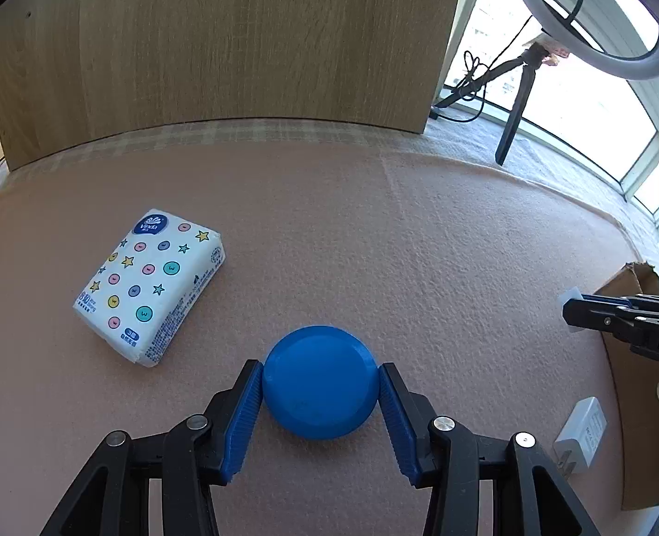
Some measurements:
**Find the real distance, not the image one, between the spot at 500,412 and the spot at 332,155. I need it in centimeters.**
~23.1 cm

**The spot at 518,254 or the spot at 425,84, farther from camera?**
The spot at 425,84

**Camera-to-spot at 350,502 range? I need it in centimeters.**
~10.0 cm

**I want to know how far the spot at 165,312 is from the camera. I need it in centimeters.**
~11.2 cm

